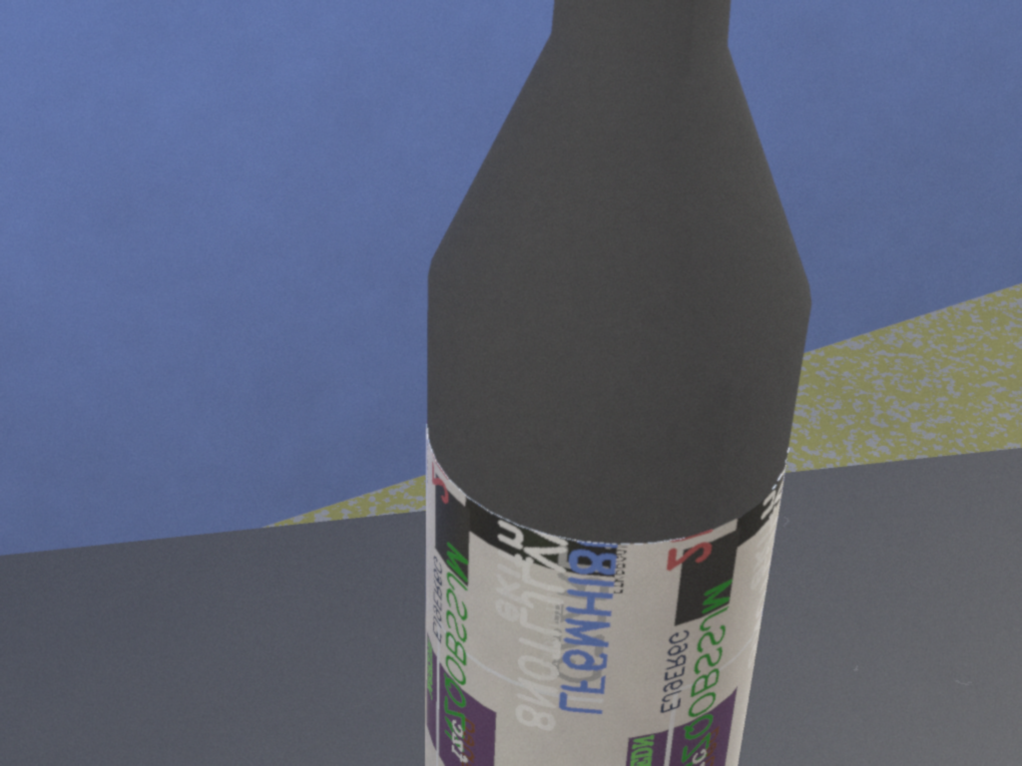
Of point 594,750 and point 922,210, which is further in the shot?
point 922,210

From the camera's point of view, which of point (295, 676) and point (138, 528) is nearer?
point (295, 676)

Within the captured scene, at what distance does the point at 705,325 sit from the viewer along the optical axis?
300mm

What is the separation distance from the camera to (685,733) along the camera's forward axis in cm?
35.7

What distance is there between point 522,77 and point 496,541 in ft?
1.85

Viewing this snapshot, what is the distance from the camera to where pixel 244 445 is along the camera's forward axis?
89.5cm

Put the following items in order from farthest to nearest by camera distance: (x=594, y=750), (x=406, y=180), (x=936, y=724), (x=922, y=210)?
(x=922, y=210) > (x=406, y=180) > (x=936, y=724) > (x=594, y=750)

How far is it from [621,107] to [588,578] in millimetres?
94

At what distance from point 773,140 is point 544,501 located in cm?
69.5

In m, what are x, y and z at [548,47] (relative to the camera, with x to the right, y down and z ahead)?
(0.007, -0.061, 0.300)

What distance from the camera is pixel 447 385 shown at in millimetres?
323

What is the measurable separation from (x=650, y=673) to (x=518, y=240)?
98 millimetres

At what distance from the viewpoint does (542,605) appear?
0.33m

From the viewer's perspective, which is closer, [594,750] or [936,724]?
[594,750]

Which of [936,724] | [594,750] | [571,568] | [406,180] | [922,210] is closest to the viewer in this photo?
[571,568]

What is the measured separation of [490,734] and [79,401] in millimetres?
515

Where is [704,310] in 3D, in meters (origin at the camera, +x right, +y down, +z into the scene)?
(0.035, -0.013, 0.299)

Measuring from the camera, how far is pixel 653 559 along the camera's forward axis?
323 millimetres

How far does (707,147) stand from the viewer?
294mm

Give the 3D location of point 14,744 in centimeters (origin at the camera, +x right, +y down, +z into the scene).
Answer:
(-14.0, 10.2, 47.0)

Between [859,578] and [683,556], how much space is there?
0.23 metres

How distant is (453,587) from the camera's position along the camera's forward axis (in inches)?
13.74

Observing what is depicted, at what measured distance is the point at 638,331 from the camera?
297mm
